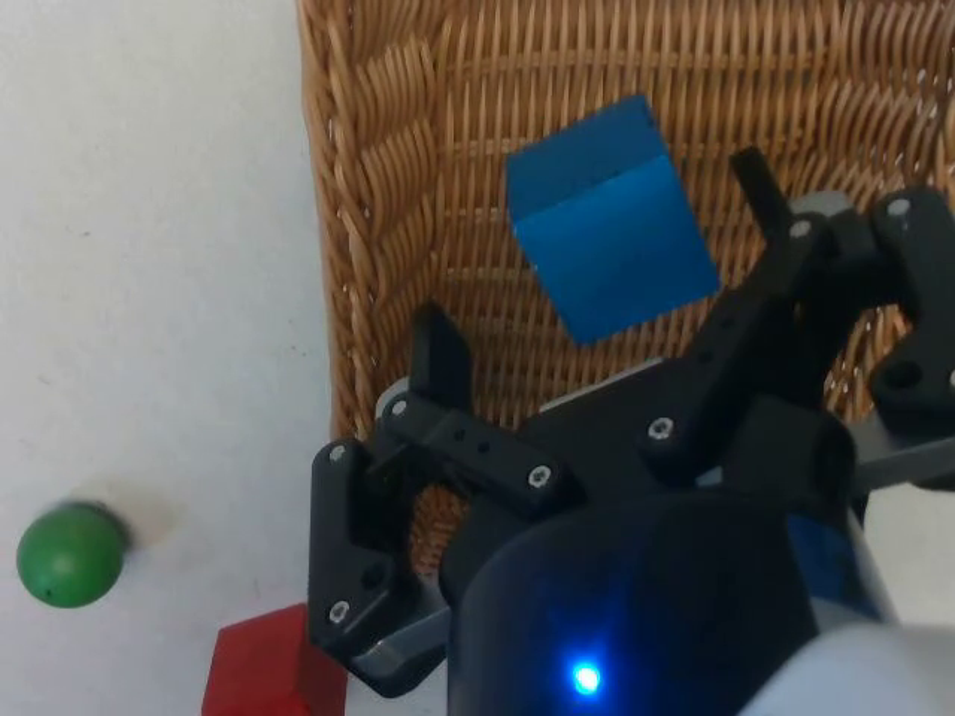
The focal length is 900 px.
1. I need the width of the green ball at (69, 554). Use m.
roughly 0.043 m
2. When you look at this photo, can you tell me which of the two, the red cube at (278, 666) or the wicker basket at (373, 181), is positioned farther away from the camera that took it?
The red cube lies farther out.
3. The wicker basket at (373, 181) is how far from the green ball at (69, 554)? Use m.
About 0.223 m.
